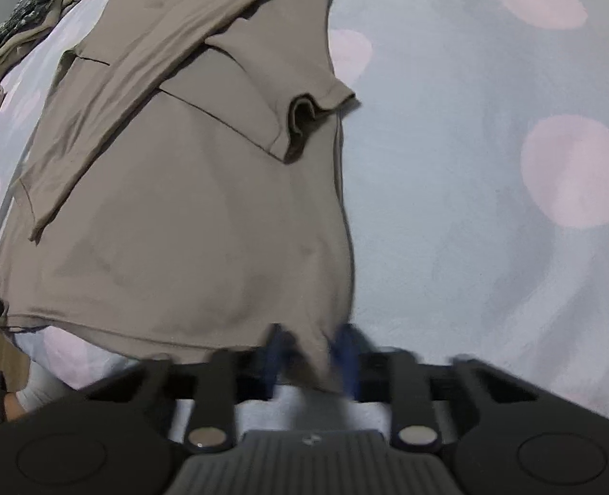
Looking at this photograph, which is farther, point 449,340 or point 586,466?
point 449,340

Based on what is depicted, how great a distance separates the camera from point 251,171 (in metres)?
0.198

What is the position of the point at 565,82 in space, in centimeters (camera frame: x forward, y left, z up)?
(15.3, -15.4, 9.9)

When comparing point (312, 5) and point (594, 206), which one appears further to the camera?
point (312, 5)

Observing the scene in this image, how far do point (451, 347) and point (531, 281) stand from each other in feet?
0.157

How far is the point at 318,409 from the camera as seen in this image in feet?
0.491

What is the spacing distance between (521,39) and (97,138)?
33.6 cm

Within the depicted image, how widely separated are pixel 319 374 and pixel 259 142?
12.9 centimetres

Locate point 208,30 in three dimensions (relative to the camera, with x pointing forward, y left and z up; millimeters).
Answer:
(249, 81, 179)

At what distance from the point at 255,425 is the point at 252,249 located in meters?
0.089

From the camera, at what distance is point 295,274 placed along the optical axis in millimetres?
171

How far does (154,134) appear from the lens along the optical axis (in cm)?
24.0

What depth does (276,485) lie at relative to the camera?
4.7 centimetres

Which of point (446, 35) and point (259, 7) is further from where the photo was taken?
point (259, 7)

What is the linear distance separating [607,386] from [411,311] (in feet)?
0.343

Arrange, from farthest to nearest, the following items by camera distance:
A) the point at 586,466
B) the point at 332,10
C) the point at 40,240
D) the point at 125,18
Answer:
the point at 125,18
the point at 40,240
the point at 332,10
the point at 586,466

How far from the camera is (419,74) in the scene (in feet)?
0.612

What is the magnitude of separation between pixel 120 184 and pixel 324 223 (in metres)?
0.163

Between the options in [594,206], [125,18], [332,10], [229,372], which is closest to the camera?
[229,372]

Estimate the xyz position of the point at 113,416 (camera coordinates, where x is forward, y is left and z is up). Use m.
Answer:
(0.058, 0.038, -0.034)

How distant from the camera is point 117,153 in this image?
0.825ft

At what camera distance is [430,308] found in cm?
14.9

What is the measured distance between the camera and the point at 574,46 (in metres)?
0.157
